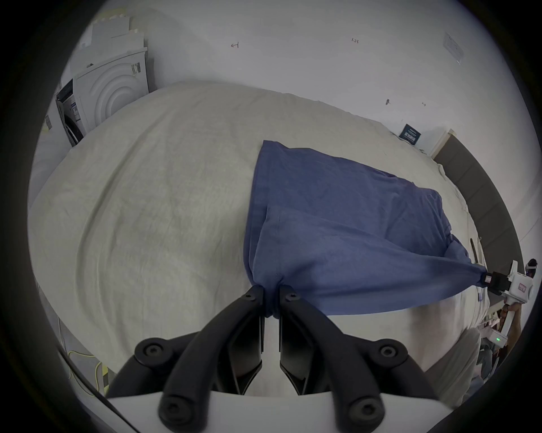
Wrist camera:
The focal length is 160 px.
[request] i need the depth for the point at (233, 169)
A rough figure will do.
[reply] Depth: 0.28 metres.
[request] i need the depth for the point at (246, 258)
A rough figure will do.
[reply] Depth: 0.20 metres.
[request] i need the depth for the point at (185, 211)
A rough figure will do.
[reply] Depth: 0.22 metres.
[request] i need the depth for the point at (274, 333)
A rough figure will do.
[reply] Depth: 0.16 metres.
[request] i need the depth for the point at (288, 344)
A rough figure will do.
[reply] Depth: 0.07 metres.
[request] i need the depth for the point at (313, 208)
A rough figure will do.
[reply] Depth: 0.25 metres.
